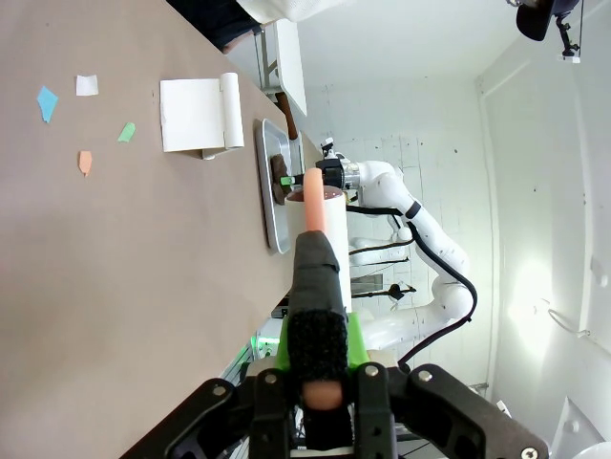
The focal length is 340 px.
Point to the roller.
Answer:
(335, 240)

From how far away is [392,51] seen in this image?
3040 millimetres

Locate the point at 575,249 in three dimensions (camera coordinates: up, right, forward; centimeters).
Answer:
(-1.3, 189.5, 198.2)

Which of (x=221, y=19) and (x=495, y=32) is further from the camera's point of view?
(x=495, y=32)

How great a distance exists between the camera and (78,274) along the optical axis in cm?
26.4

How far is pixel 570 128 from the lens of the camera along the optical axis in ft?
6.015

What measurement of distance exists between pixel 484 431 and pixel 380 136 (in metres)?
4.220

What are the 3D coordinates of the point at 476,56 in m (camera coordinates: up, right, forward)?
(1.953, 1.694, 2.896)

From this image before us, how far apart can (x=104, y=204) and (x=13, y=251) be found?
12.4 centimetres

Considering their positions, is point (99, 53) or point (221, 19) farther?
point (221, 19)

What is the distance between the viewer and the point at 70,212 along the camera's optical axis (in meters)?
0.257

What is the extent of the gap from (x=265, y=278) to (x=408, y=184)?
3.457 meters

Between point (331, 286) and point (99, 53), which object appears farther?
point (99, 53)

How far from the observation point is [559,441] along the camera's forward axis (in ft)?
6.506

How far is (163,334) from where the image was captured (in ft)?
1.291

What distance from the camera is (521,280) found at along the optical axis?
298.4cm

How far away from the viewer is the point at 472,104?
141.86 inches

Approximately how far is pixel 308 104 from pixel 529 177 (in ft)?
9.110
